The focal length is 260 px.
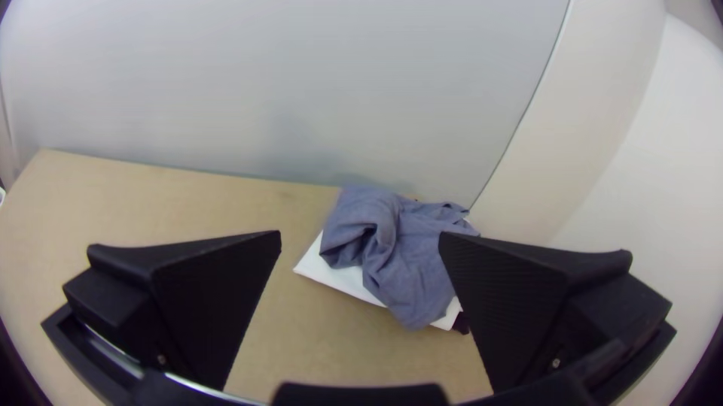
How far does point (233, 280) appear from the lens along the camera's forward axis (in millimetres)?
67

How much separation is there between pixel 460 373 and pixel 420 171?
19.47 inches

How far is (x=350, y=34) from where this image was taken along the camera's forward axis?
423 millimetres

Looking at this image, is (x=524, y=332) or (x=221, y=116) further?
(x=221, y=116)

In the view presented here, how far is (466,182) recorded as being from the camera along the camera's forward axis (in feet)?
2.42

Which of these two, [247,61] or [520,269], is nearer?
[520,269]

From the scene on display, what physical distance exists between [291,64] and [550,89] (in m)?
0.68

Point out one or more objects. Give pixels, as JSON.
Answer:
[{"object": "dark scrap", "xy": [462, 323]}]

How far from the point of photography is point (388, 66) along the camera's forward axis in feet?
1.57

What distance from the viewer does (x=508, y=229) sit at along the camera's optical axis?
1002 millimetres

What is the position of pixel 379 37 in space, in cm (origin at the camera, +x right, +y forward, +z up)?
(3.2, 43.5, 25.2)

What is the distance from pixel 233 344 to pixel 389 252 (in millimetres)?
261

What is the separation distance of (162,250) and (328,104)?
480 mm

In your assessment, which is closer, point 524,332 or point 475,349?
point 524,332

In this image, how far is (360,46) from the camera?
440 mm

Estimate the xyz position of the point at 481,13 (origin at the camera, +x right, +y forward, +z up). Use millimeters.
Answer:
(251, 426, 334)

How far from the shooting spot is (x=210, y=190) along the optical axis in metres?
0.45

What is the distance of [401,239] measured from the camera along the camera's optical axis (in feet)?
1.22
